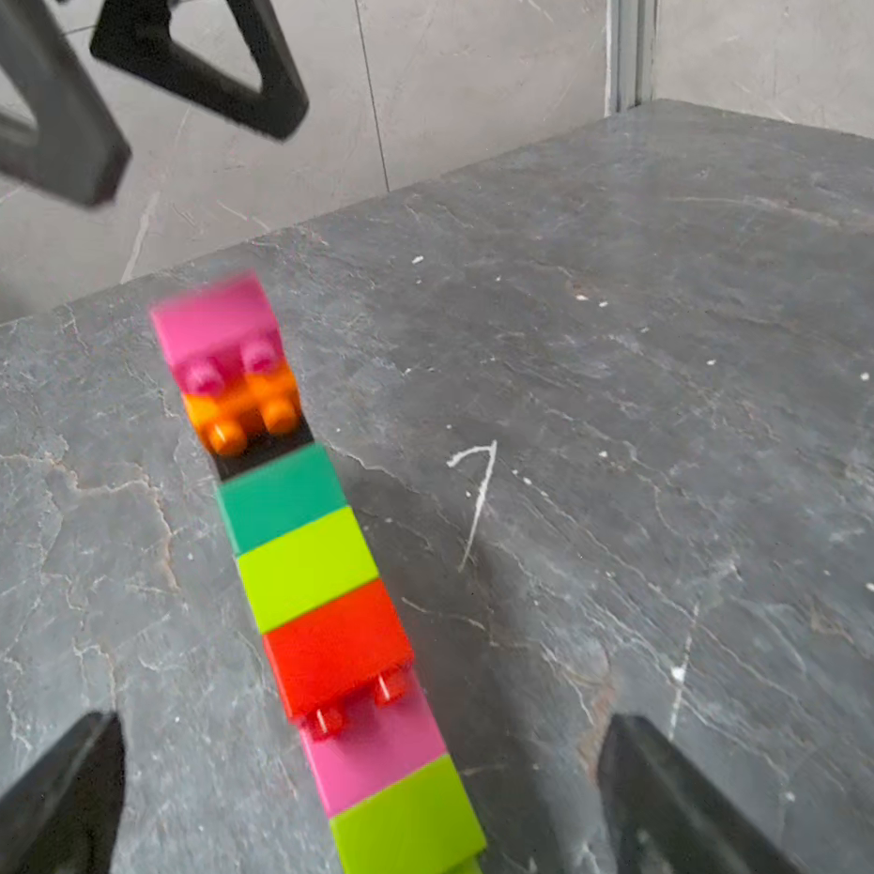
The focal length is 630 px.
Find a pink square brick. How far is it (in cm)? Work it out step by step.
Pixel: (389, 741)
Opposite edges: (314, 772), (431, 710)
Size in the image = √((431 − 314)² + (772 − 710)²) = 132 px
Physical size ≈ 2.9 cm
Depth = focal length × physical size / size in the image = 630 × 2.9 / 132 = 13.8 cm
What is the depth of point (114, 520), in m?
0.299
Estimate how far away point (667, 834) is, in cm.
7.6
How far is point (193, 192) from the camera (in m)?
0.602
